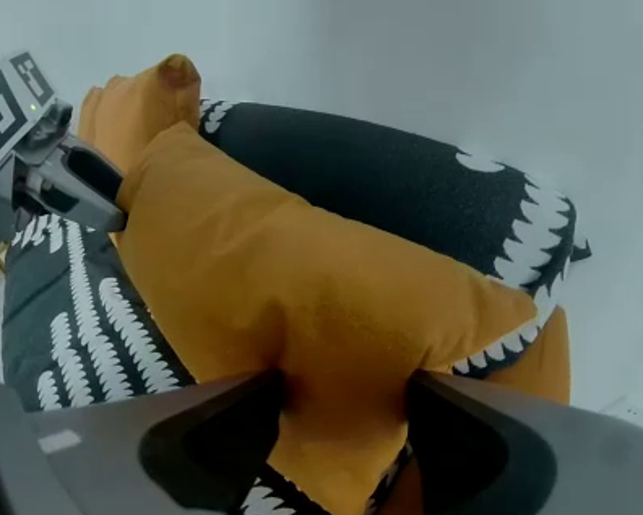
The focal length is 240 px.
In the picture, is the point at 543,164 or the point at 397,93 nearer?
the point at 543,164

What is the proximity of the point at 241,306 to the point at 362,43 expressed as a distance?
29.0cm

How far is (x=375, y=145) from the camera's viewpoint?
23.3 centimetres

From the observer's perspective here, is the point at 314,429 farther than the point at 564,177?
No

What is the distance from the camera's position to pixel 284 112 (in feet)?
1.00

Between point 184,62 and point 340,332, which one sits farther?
point 184,62

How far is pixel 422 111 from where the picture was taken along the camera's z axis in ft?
0.72

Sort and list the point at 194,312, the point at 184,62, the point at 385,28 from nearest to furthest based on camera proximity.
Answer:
the point at 194,312 → the point at 385,28 → the point at 184,62

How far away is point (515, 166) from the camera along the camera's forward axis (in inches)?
7.41

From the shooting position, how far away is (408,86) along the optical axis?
0.706 feet

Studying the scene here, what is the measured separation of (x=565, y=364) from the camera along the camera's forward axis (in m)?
0.16

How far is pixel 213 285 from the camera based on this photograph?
0.11 metres

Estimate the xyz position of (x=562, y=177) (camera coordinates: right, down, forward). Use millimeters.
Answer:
(224, -76, 162)

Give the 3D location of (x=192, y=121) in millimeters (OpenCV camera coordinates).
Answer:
(-192, -197, 314)

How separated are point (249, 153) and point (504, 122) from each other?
12.33 inches

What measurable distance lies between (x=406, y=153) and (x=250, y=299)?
0.20 metres

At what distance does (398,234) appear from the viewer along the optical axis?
229 millimetres

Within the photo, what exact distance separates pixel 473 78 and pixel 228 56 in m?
0.39

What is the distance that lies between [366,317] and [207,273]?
0.08 metres

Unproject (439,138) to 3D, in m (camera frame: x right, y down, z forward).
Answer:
(0.122, -0.126, 0.225)

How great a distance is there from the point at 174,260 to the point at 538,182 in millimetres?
286

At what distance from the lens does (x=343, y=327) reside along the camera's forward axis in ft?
0.30

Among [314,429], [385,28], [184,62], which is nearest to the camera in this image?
[314,429]
